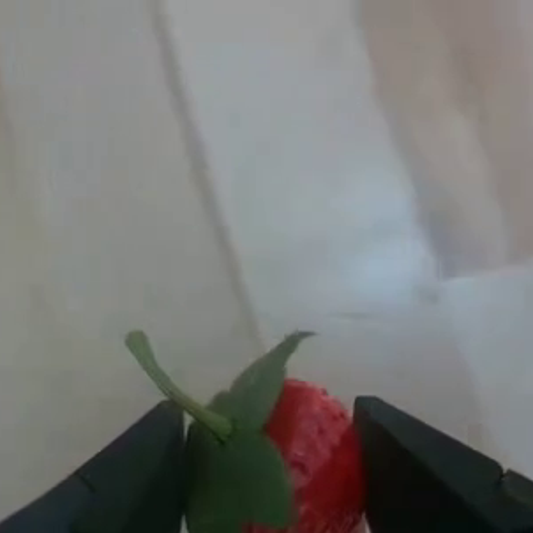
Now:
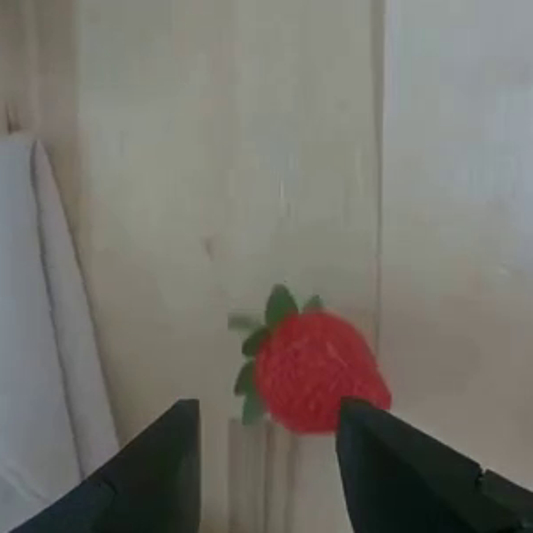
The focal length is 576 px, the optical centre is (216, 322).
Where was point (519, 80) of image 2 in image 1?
[379, 241]
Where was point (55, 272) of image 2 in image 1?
out of view
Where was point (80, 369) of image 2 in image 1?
out of view
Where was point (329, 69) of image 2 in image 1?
[171, 268]
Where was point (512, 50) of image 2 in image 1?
[362, 213]
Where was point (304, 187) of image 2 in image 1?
hidden
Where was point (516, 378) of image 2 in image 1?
out of view
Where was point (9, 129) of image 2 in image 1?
out of view
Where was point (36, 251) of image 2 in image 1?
out of view
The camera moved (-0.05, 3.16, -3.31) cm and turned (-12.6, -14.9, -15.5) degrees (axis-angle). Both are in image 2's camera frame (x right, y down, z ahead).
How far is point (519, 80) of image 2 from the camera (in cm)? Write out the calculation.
In image 1: (379, 241)
Lens distortion: small
With the camera's turn undone = (379, 241) rotated by (12.6, 14.9, 15.5) degrees = (610, 166)
Disparity in x = 610 - 519 = 91 px
Pixels from centre = 610 - 216 = 394 px
Depth = (focal length × move right - pixels from centre × move ahead) / disparity = (576 × (-0.05) - 394 × (-3.31)) / 91 = (-28.8 - (-1304.14)) / 91 = 1275.34 / 91 = 14.0 cm
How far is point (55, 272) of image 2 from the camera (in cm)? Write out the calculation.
In image 1: out of view, so can't triangulate
Depth ≈ 18.3 cm
